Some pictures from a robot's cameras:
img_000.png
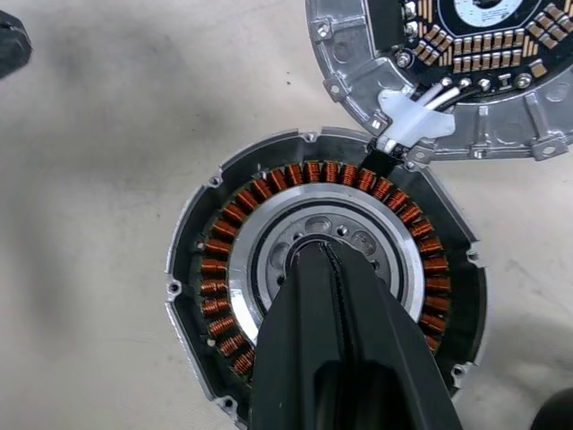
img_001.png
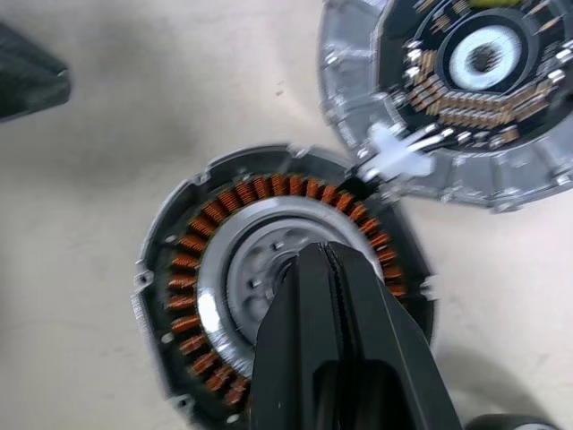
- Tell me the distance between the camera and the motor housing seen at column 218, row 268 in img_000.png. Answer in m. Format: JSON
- {"answer_m": 0.108}
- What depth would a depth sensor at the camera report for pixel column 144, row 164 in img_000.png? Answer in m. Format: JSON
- {"answer_m": 0.141}
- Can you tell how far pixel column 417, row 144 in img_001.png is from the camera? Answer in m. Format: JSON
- {"answer_m": 0.114}
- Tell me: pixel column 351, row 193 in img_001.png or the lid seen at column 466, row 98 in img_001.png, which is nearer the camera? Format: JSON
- {"answer": "lid seen at column 466, row 98 in img_001.png"}
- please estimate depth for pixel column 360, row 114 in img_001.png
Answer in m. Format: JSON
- {"answer_m": 0.115}
